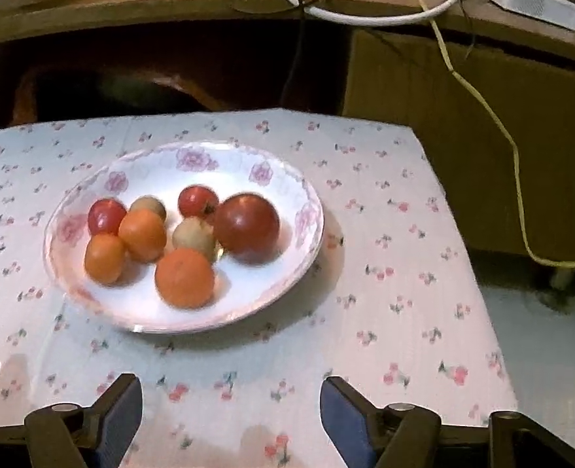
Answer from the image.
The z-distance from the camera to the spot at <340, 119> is 0.468 meters.
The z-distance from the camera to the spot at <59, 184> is 0.387 meters.
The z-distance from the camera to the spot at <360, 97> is 0.468 meters.
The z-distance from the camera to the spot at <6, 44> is 0.462 meters.
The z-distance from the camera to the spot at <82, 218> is 0.322 meters.
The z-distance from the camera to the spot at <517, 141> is 0.467 meters.
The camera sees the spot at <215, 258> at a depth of 0.311 meters.
